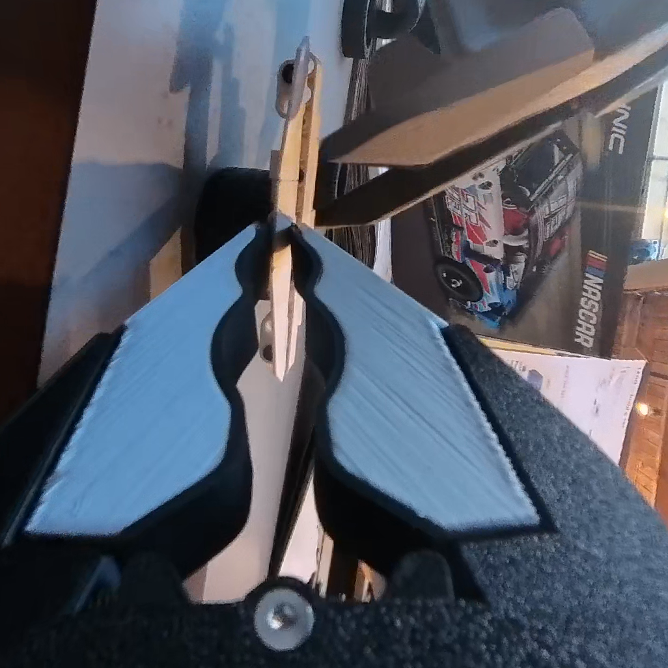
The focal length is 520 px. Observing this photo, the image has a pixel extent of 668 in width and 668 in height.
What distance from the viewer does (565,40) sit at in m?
0.120

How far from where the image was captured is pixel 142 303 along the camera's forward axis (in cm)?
13.4

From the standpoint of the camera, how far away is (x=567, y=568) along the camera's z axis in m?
0.066

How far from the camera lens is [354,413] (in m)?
0.082

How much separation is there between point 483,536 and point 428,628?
1.6cm

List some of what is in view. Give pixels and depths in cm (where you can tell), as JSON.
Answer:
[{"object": "white lego assembly", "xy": [288, 308]}, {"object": "printed lego box", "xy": [534, 234], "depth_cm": 55.8}]

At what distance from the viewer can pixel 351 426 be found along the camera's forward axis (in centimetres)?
7.9

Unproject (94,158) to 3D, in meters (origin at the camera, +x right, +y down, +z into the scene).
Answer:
(-0.050, -0.037, 0.102)

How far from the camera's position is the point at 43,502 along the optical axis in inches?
2.59

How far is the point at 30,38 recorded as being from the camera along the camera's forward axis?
0.096 meters

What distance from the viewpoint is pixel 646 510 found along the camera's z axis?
7.3cm

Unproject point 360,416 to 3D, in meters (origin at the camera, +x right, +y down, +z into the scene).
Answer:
(0.003, 0.012, 0.081)
